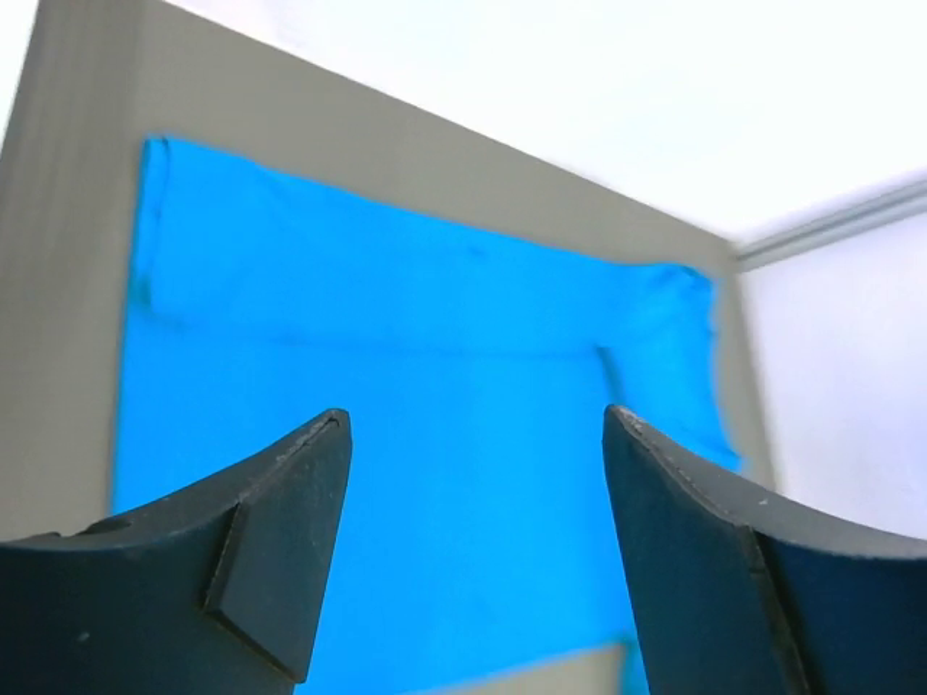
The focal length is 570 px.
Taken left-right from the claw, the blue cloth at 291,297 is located 120 millimetres left.
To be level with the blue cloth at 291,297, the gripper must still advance 181 millimetres.
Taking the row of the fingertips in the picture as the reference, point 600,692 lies below it.
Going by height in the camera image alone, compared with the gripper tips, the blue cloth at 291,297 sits higher.
